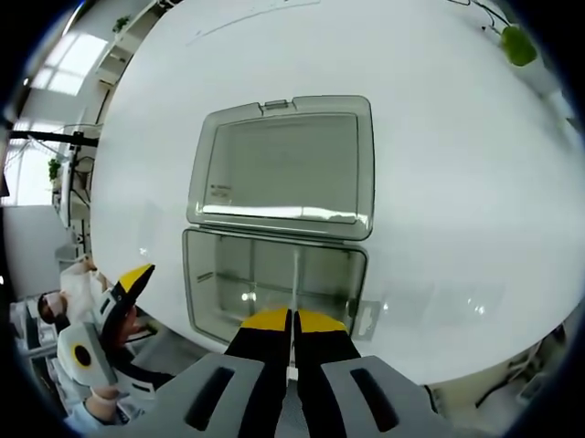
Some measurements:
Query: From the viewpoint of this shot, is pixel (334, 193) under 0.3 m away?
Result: Yes.
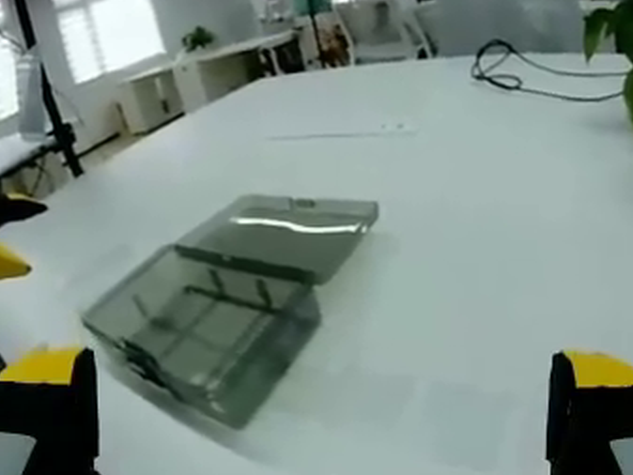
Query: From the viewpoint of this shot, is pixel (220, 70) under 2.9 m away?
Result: No.
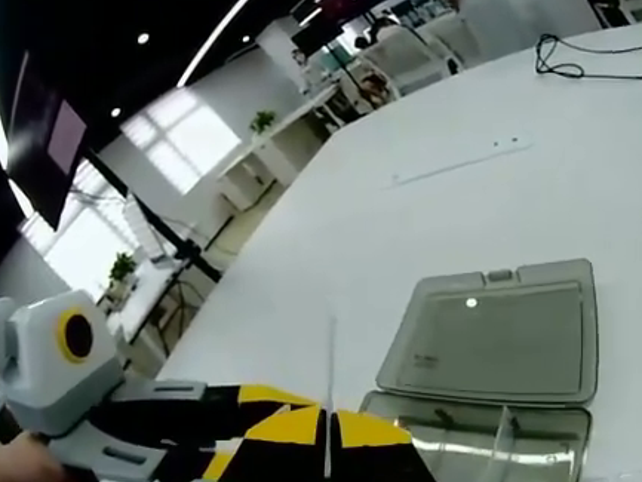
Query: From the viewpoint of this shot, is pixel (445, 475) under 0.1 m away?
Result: No.
